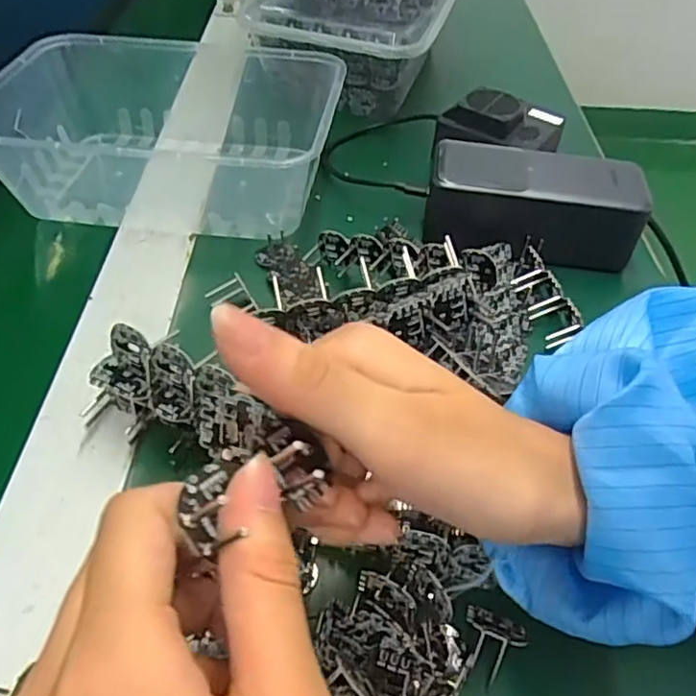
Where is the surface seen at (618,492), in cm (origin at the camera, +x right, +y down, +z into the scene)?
(7.2, 3.8, 16.8)

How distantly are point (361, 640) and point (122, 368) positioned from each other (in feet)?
0.505

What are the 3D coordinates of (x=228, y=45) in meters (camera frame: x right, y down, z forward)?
(-0.124, -0.317, 0.673)

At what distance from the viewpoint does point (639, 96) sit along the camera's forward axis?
6.489 ft

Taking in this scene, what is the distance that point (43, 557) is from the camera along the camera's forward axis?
25.9 cm

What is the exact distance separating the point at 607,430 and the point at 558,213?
0.231m

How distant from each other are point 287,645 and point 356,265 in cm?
27.5

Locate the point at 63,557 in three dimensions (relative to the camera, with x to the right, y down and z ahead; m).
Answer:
(-0.113, 0.083, 0.260)

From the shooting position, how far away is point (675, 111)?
1979 mm

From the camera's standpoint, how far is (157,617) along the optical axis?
0.396ft

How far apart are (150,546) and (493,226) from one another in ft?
1.019

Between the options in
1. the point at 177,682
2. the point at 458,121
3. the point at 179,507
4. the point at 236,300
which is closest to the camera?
the point at 177,682

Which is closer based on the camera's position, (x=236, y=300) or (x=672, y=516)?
(x=672, y=516)

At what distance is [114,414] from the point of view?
301 millimetres

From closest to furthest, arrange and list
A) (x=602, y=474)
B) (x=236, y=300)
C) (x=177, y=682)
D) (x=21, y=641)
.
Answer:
(x=177, y=682)
(x=602, y=474)
(x=21, y=641)
(x=236, y=300)

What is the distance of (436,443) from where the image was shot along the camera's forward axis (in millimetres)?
162

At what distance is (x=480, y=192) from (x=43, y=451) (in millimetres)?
266

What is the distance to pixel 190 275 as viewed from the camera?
380 mm

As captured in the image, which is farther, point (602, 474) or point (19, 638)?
point (19, 638)

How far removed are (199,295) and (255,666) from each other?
0.871 ft

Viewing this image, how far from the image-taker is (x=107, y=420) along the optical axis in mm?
299

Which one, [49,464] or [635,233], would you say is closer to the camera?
[49,464]

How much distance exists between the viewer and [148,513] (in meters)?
0.140
